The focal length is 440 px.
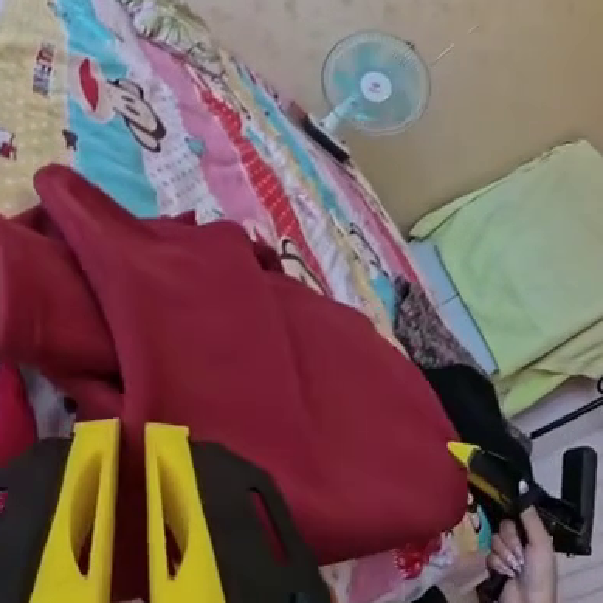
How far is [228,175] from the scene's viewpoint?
0.780 meters

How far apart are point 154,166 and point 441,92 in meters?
2.044

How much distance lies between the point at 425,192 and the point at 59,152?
2.533 meters

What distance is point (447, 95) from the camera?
7.251 feet

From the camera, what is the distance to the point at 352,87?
67.67 inches

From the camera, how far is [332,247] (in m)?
0.967

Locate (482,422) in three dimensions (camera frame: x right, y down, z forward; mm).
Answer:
(400, 227, 914)

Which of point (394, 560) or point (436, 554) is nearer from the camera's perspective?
point (394, 560)

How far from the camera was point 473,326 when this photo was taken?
247.2 cm

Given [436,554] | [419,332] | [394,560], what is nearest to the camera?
[394,560]

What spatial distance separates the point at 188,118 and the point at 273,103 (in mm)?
942

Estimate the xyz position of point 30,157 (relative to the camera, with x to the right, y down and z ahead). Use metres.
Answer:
(-0.254, -0.163, 0.384)

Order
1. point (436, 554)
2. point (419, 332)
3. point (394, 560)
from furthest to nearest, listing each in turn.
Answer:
point (419, 332), point (436, 554), point (394, 560)

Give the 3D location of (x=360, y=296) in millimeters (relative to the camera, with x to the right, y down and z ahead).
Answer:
(120, -12, 923)

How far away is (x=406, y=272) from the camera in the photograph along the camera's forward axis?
1434 mm

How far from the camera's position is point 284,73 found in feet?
6.156

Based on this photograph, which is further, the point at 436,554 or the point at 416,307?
the point at 416,307

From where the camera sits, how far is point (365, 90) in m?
1.701

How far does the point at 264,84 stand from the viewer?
5.857ft

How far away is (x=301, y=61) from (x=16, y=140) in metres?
1.731

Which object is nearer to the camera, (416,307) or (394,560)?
(394,560)

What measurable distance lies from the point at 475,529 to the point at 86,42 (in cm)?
114.9

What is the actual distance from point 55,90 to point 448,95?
215.6 centimetres
